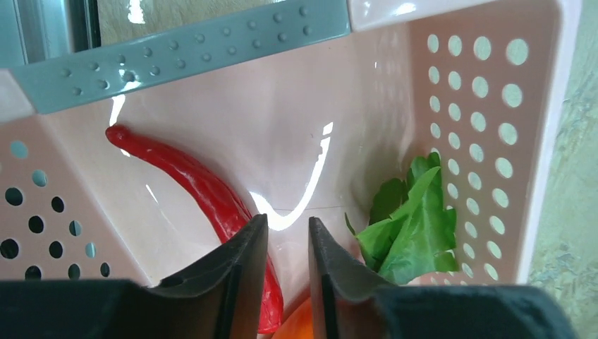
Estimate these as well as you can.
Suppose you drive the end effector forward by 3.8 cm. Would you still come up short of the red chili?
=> nope
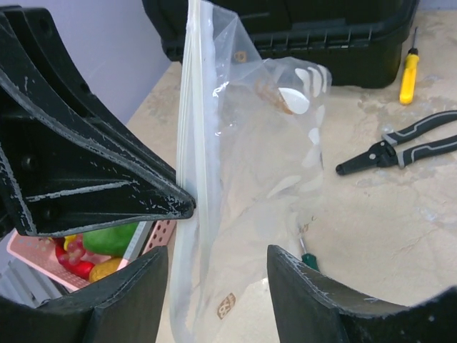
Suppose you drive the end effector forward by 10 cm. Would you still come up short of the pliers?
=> yep
